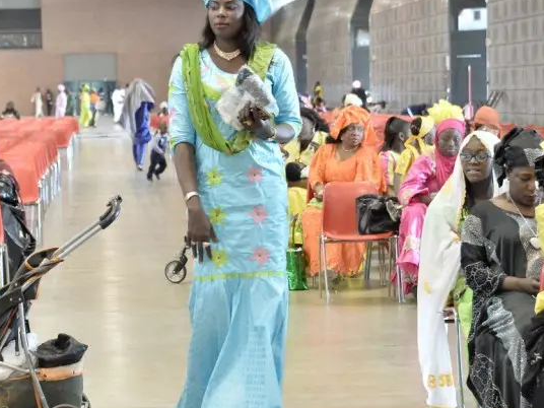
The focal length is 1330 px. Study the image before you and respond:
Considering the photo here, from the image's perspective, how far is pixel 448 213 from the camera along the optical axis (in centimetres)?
589

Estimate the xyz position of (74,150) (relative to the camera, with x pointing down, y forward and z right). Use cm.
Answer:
(-131, 3255, -485)

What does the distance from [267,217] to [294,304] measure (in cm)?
446

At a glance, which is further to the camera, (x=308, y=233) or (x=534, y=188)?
(x=308, y=233)

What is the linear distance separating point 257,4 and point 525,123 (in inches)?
644

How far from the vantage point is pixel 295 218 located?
1060 cm

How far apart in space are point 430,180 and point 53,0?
154 feet

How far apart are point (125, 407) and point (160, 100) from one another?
159ft

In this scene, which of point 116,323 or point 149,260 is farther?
point 149,260

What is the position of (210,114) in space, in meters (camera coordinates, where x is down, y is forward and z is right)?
(-0.34, 5.03, -0.23)

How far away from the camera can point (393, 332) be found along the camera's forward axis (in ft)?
27.2

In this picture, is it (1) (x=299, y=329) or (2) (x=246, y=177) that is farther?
(1) (x=299, y=329)

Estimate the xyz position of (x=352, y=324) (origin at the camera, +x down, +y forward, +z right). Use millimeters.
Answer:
(773, 8583, 518)

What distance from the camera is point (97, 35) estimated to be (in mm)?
54245

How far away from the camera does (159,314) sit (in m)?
9.17

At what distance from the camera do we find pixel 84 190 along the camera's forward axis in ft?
65.6

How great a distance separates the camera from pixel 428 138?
10561 millimetres

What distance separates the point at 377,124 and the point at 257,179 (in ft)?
51.1

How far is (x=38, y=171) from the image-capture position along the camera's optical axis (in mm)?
14583

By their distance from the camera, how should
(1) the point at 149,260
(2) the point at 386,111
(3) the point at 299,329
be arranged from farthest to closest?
(2) the point at 386,111
(1) the point at 149,260
(3) the point at 299,329

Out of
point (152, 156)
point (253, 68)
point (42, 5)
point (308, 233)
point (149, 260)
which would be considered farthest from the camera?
point (42, 5)

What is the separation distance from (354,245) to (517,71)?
11573 millimetres

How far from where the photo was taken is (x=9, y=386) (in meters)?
5.47
